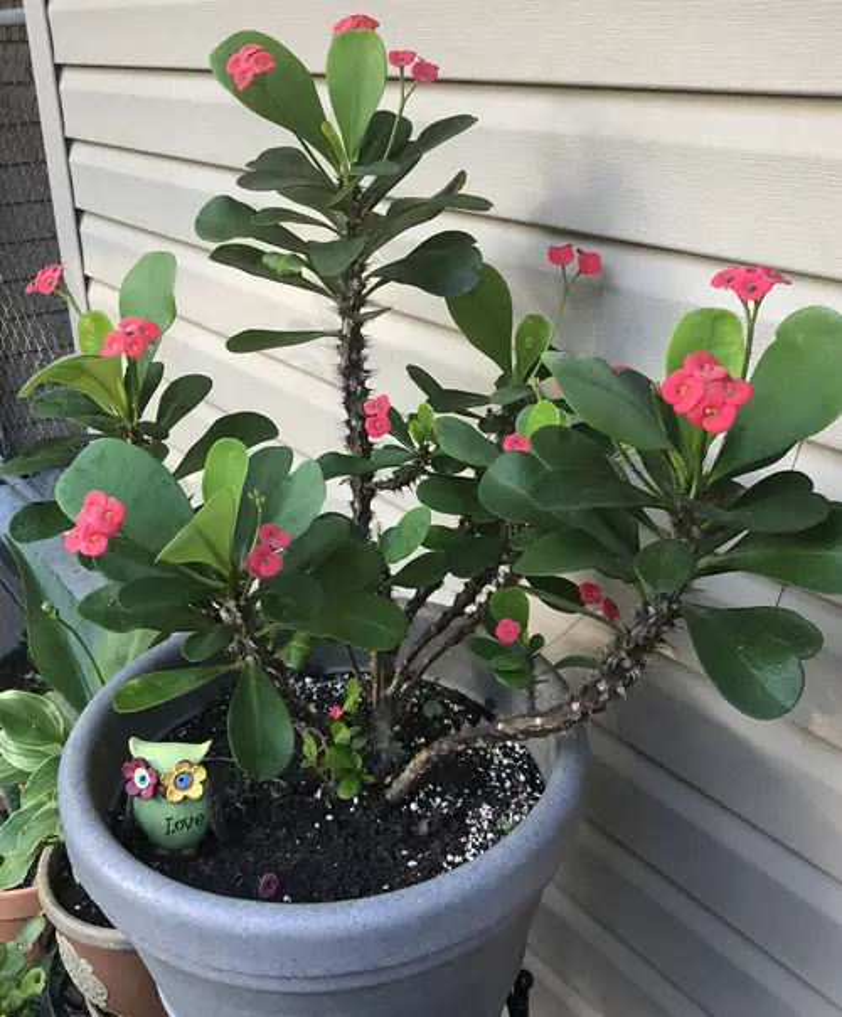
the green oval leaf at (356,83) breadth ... 40 mm
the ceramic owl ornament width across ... 59 mm
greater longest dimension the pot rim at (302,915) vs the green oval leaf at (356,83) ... The pot rim
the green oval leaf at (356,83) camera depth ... 1022 mm
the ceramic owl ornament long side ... 85 mm
